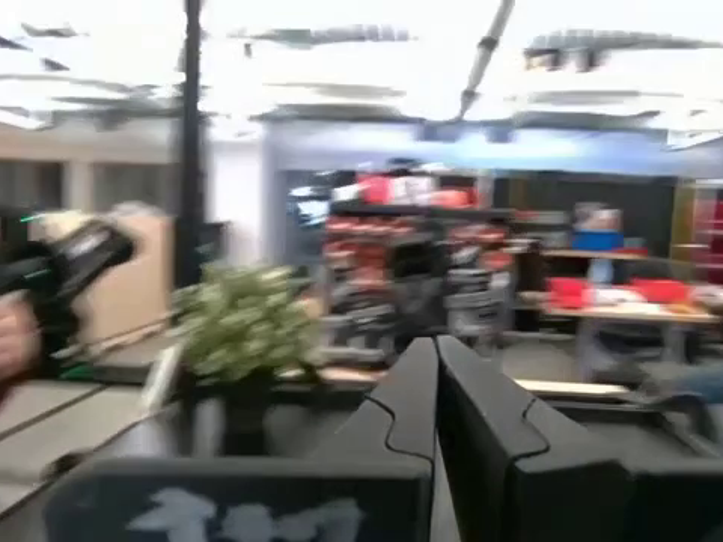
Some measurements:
Q1. Work out how far the point at (493, 211) is from the camera's viewpoint. No need to be exact.
A1. I'd estimate 211 cm.

Q2. Say how far the point at (229, 395) is from the point at (348, 210). No need to be exact.
A2. approx 172 cm

Q3. Estimate how far from the lens the point at (686, 279) is. No need to be exact.
A3. Maybe 248 cm.

Q4. hey which is further back, the point at (375, 247) or the point at (229, 395)
A4. The point at (375, 247) lies farther out.

